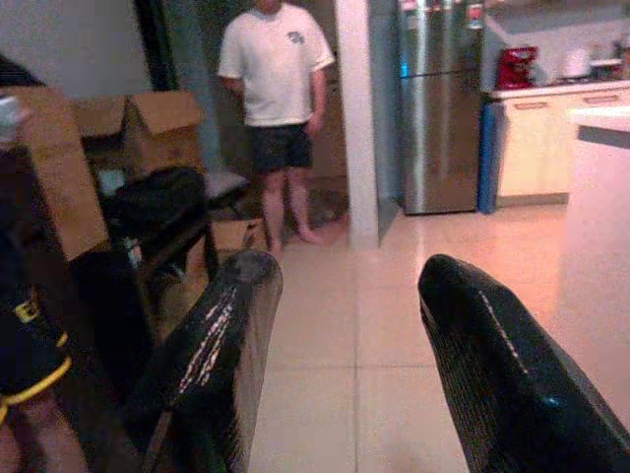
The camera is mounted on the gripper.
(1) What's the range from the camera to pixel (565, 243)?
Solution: 114 centimeters
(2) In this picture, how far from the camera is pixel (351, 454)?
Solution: 96 centimeters
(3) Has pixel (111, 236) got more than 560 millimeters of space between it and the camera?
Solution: yep
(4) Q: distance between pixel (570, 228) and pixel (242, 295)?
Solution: 127 centimeters
